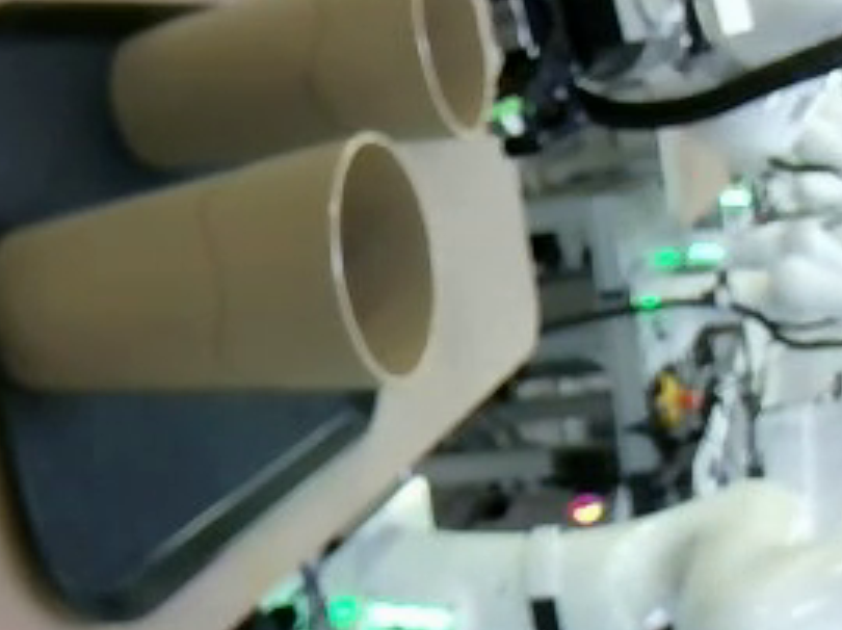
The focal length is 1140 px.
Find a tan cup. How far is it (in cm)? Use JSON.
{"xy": [279, 272], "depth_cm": 35.1}
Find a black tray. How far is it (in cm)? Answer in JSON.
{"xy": [132, 484], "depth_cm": 49.5}
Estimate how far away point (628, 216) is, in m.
2.482
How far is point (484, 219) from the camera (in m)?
0.976
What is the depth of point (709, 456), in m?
2.407
